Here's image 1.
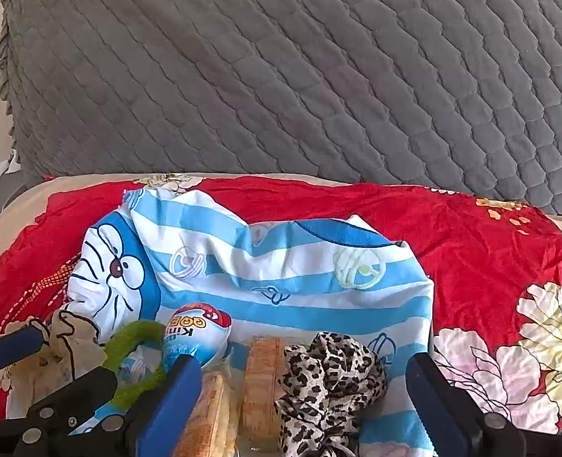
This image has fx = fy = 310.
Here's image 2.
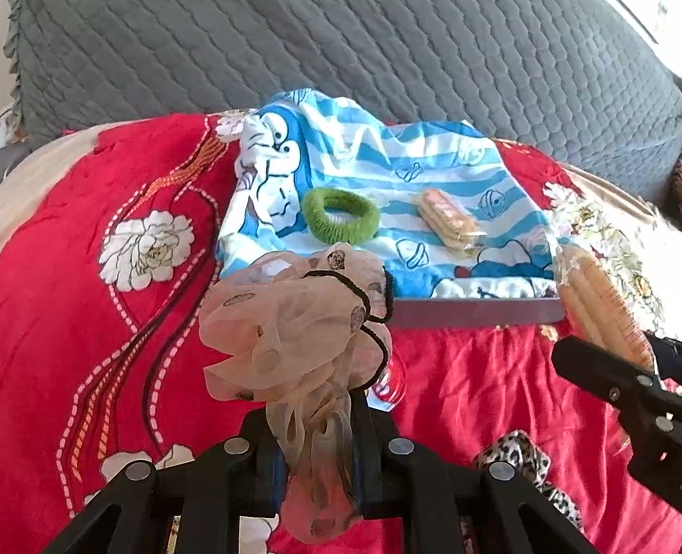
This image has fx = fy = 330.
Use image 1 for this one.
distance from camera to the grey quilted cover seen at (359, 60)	15 inches.
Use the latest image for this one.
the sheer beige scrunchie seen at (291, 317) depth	4 inches.
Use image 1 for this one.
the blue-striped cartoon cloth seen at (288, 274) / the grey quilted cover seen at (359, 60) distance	13 inches.
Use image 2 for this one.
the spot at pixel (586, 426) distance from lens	7 inches.
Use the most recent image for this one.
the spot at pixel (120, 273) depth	9 inches.
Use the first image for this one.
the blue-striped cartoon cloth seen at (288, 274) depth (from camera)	9 inches.
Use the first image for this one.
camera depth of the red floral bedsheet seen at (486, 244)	11 inches.
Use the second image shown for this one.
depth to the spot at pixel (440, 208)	12 inches.
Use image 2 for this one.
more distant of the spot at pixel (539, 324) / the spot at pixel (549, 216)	The spot at pixel (549, 216).
